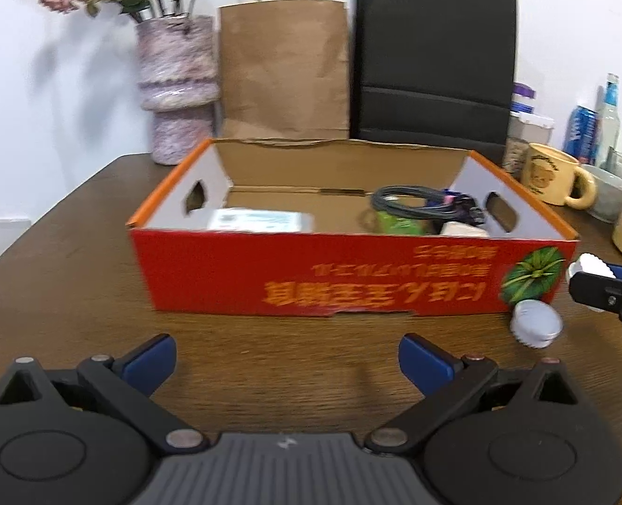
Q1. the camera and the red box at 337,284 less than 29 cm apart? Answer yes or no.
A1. Yes

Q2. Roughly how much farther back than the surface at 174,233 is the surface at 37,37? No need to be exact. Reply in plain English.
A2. My estimate is 26 cm.

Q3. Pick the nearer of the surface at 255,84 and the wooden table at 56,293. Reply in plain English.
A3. The wooden table at 56,293 is closer.

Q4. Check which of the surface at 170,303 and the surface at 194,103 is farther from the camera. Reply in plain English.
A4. The surface at 194,103, it's more distant.

